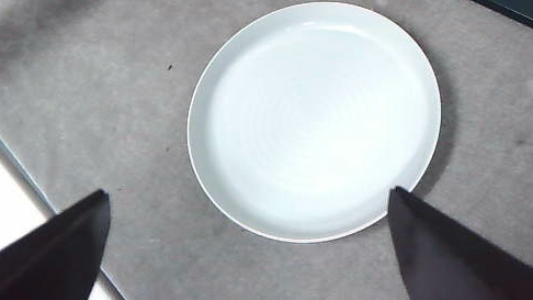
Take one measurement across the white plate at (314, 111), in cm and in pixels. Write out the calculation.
Real span ≈ 18.4 cm
Edge pixels: (222, 212), (403, 31)
Span in the image = sqrt((403 - 222)^2 + (212 - 31)^2) = 256 px
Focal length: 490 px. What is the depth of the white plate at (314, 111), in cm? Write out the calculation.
Distance = focal length * real span / span in the image = 490 * 18.4 / 256 = 35.2 cm
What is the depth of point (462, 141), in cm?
33.0
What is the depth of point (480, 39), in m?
0.356
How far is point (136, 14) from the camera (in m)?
0.483
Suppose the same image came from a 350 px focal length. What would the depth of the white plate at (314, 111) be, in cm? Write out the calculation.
Distance = focal length * real span / span in the image = 350 * 18.4 / 256 = 25.2 cm
